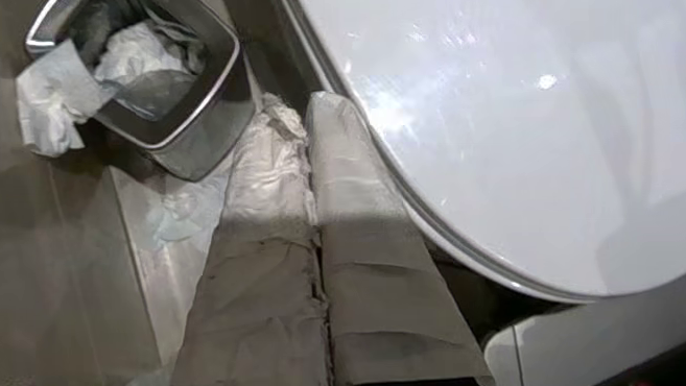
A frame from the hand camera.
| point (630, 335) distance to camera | 76.7 cm |
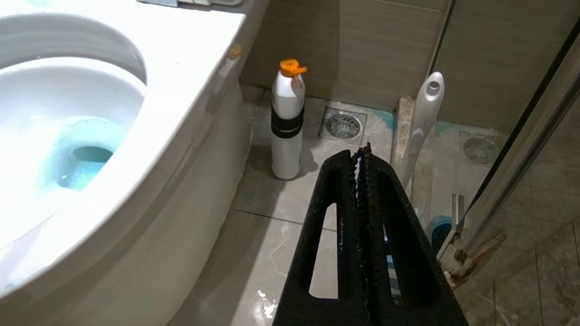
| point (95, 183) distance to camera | 42.7 cm |
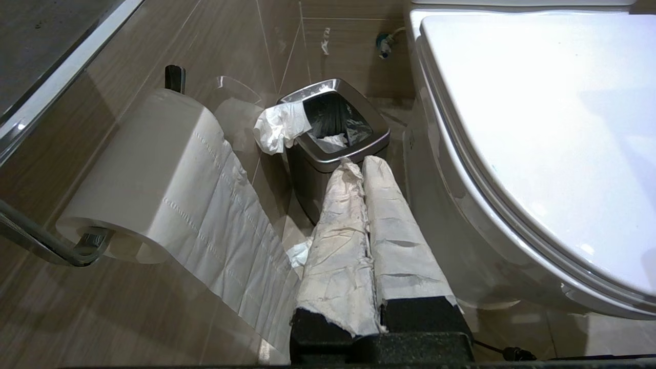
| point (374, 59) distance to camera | 106.2 cm |
